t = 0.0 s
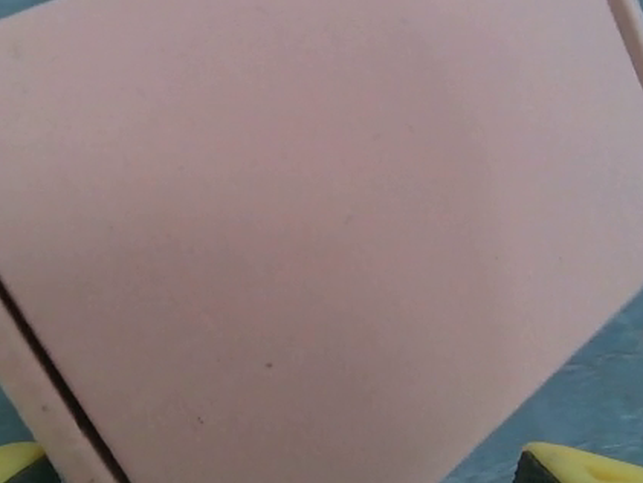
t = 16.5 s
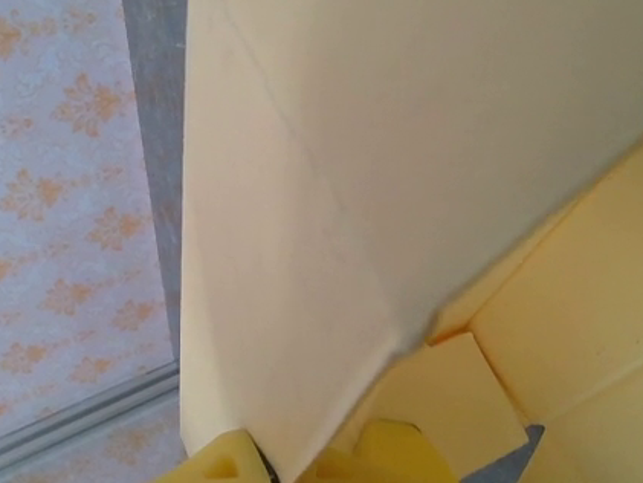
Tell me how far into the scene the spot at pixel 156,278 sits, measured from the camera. 64.7 centimeters.
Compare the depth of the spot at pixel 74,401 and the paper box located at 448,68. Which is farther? The spot at pixel 74,401.
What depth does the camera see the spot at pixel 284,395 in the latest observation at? 7.6 centimeters.
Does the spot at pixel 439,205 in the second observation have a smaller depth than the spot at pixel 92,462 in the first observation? Yes.
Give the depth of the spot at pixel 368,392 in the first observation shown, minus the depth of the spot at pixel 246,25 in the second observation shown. 3.1 centimeters.
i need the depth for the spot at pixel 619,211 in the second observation 14.1 centimeters.
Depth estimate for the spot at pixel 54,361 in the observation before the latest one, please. 7.8 centimeters.
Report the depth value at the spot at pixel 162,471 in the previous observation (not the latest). 8.3 centimeters.
